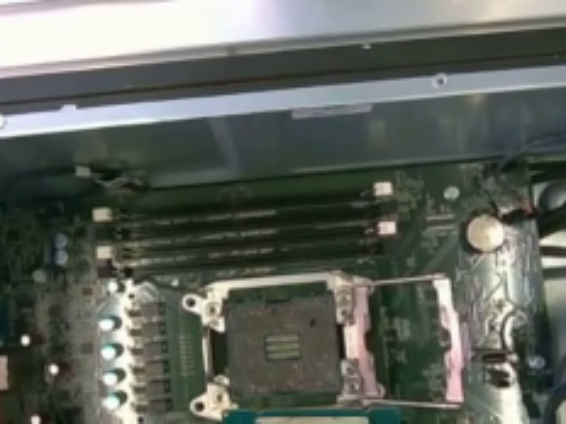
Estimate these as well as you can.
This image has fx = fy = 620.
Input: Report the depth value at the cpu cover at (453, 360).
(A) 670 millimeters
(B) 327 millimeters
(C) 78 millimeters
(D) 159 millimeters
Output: (B) 327 millimeters
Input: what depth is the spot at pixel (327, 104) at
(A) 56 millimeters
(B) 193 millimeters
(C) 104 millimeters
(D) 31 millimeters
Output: (B) 193 millimeters
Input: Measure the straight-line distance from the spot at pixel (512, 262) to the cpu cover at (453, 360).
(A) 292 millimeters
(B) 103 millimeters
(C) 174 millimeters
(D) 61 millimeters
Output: (D) 61 millimeters
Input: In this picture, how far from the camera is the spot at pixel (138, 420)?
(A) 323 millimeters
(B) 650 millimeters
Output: (A) 323 millimeters
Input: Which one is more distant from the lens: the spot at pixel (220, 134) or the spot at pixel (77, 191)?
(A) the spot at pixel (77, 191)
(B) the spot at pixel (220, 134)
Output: (A) the spot at pixel (77, 191)
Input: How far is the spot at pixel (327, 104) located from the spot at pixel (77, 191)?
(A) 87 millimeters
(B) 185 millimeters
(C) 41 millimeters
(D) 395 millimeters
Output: (B) 185 millimeters
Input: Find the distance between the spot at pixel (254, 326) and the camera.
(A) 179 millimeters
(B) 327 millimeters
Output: (B) 327 millimeters
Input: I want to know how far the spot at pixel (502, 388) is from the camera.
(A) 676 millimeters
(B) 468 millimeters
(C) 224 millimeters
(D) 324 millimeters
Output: (D) 324 millimeters
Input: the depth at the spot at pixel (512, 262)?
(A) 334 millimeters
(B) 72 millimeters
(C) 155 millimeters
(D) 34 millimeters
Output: (A) 334 millimeters
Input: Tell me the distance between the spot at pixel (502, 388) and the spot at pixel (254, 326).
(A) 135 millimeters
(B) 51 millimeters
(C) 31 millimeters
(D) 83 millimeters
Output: (A) 135 millimeters
